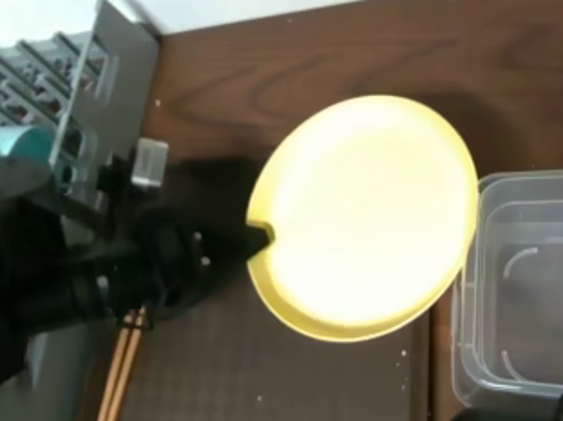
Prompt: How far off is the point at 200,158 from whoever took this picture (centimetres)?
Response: The camera is 59.0 cm from the point at 200,158.

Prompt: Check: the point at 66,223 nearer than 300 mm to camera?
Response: Nope

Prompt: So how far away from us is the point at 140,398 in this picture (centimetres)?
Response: Its depth is about 50.5 cm.

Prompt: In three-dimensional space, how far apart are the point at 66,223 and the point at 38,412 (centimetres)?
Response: About 18.6 cm apart.

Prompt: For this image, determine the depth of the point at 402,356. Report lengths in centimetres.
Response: Around 44.3 cm.

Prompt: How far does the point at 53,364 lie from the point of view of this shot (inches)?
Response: Maybe 19.9 in.

